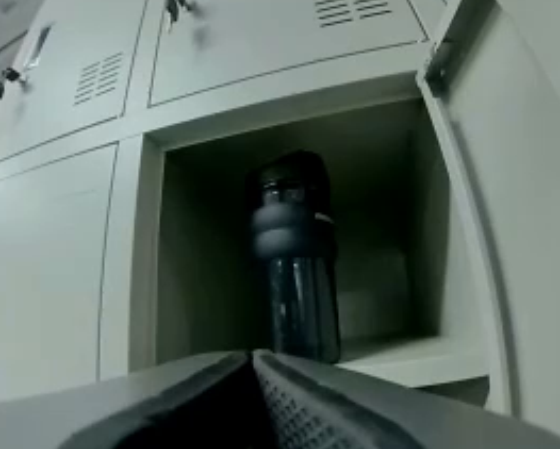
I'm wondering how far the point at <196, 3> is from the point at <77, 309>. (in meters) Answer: Roughly 0.359 m.
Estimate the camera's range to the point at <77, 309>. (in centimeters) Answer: 24.8 cm or so.
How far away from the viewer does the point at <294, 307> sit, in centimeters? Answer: It's 28.1 cm away.
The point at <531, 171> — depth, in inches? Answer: About 5.9 in from the camera.
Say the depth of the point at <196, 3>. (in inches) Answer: It's about 12.8 in away.
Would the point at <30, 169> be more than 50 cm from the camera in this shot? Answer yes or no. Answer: no
